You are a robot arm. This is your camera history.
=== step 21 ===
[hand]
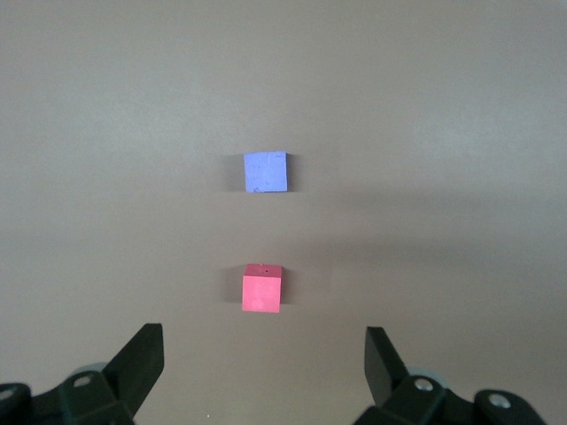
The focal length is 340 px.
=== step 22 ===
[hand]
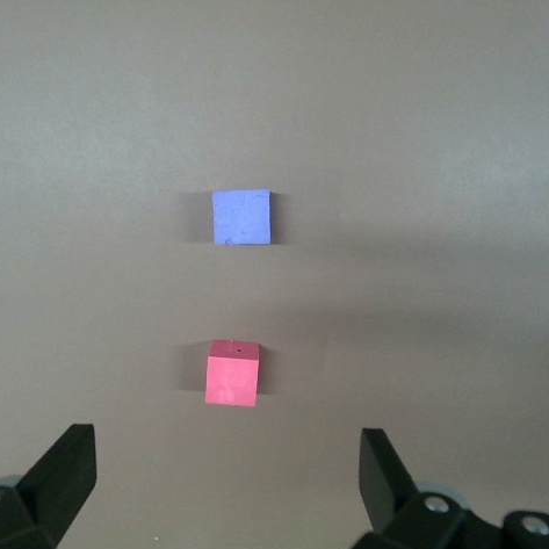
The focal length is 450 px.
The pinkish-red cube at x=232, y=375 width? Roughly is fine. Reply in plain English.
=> The physical width of the pinkish-red cube at x=232, y=375 comes out to 0.06 m.
